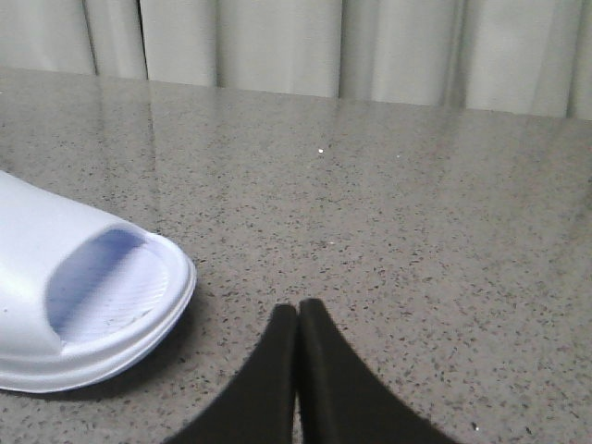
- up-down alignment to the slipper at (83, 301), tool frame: Down by 3.4 cm.
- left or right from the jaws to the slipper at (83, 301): Left.
